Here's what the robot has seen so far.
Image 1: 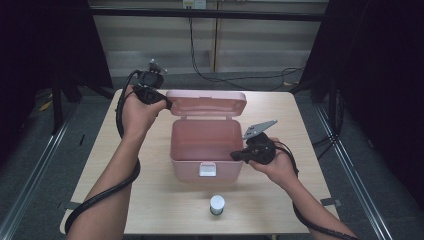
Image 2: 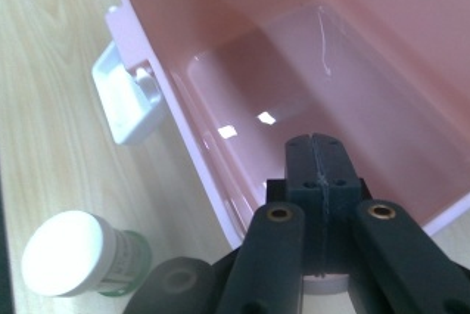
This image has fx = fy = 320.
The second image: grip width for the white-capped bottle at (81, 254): 1.5 inches
